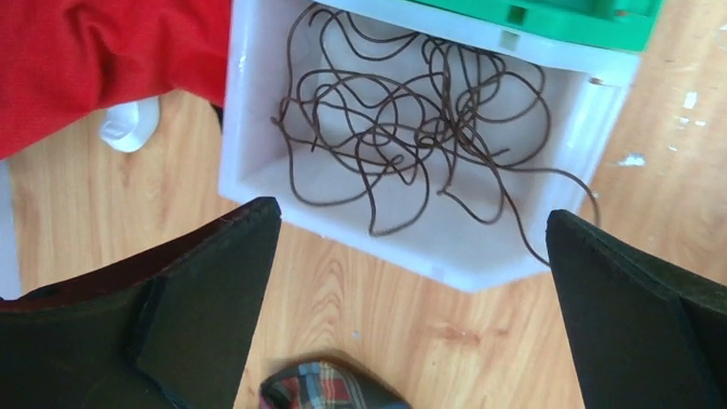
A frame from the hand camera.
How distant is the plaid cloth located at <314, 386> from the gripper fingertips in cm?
27.7 cm
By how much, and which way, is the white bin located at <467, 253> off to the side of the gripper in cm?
2.7 cm to the right
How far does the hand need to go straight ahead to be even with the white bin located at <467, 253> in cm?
2.9 cm
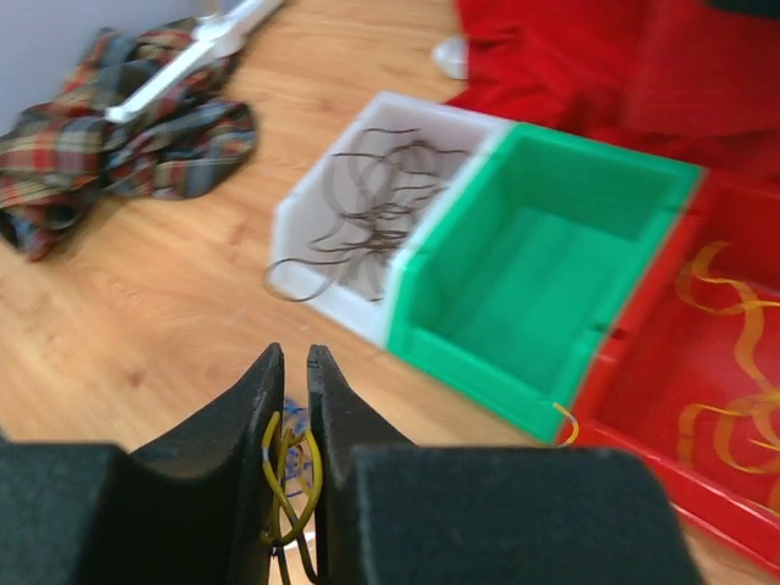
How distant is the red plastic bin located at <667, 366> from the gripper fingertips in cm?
28.4 cm
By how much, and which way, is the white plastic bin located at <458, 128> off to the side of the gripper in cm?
11.2 cm to the right
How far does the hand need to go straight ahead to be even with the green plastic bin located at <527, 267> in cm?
18.6 cm
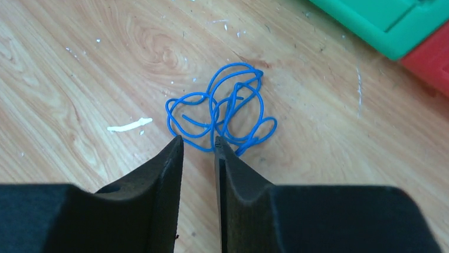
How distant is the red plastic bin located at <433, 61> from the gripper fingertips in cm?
13.2 cm
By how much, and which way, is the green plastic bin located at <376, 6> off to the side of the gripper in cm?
9.6 cm to the right
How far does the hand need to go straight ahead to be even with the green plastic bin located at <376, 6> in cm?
5.0 cm
